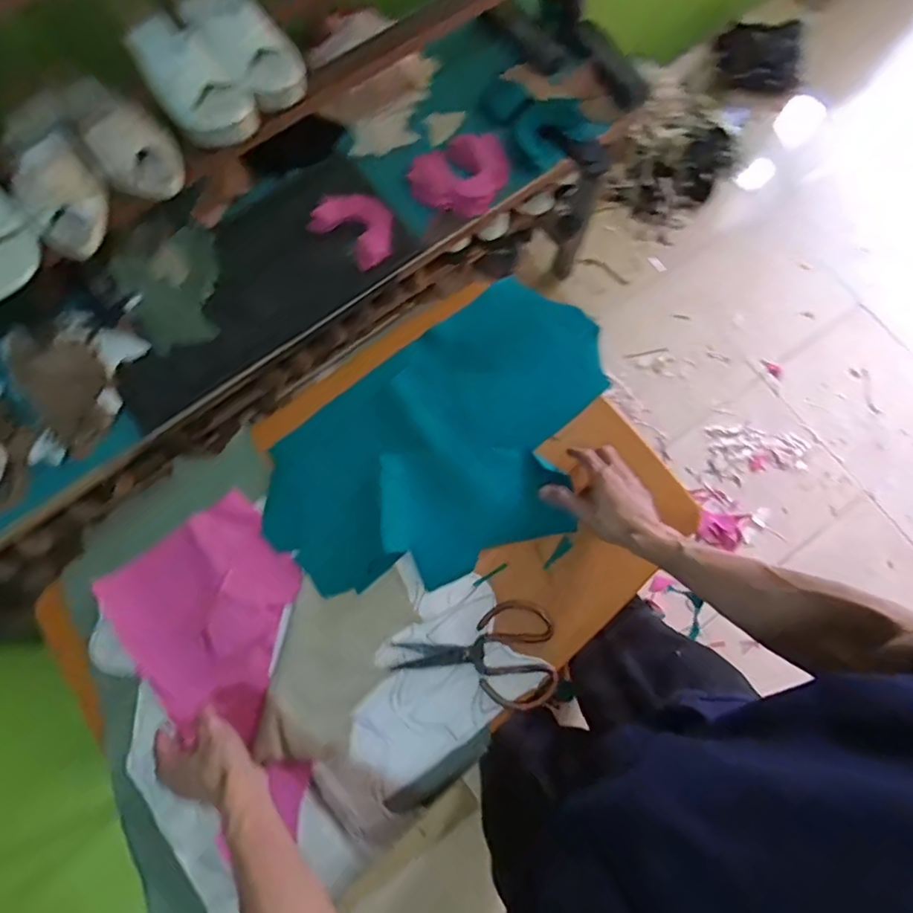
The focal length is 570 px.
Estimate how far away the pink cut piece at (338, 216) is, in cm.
94.0
